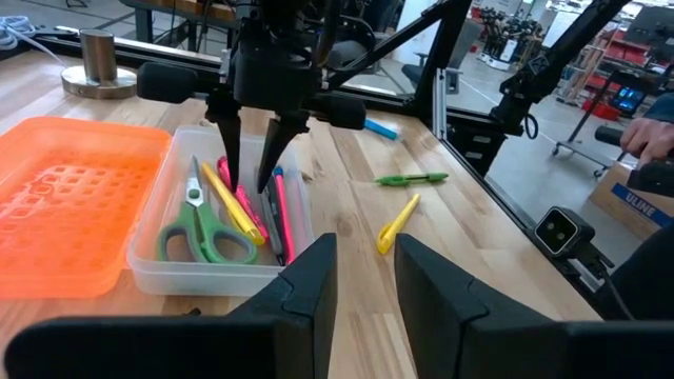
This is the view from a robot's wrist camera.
<question>From the spot where the gripper fingertips meet, where is the green-handled scissors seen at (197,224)? I want three numbers in centimetres, along the camera axes x right, y down, z forward.</question>
<answer>(-13.3, 0.9, 18.5)</answer>
